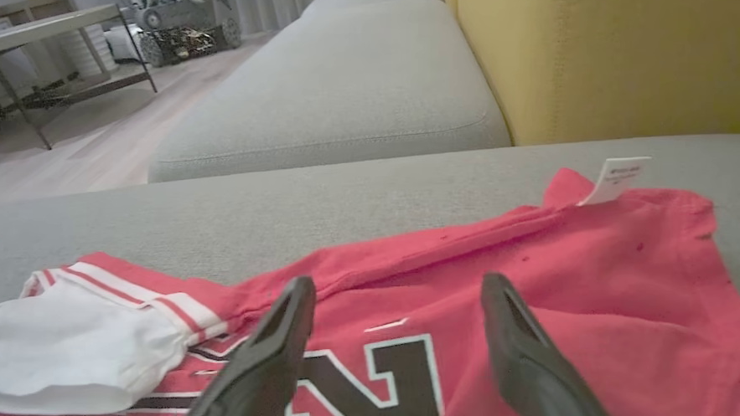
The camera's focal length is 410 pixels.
Please report the distance between the lens and the yellow cushion seen at (652, 20). Answer in cm. Just the number. -> 42.6
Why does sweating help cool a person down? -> As sweat evaporates, it carries heat away from the skin.
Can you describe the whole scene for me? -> I'm looking over a grey sofa with a yellow section at the upper right, and a piece of red, white and black clothing lies crumpled in front of my two dark gripper fingers. Beyond the sofa there is a pale floor with a table at the left and a wheeled machine in the background.
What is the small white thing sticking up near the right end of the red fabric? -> It looks like a label or tag attached to the red garment.
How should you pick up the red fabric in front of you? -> I should pinch a raised fold gently between my fingers and lift slowly so it doesn't snag or pull on the seat.
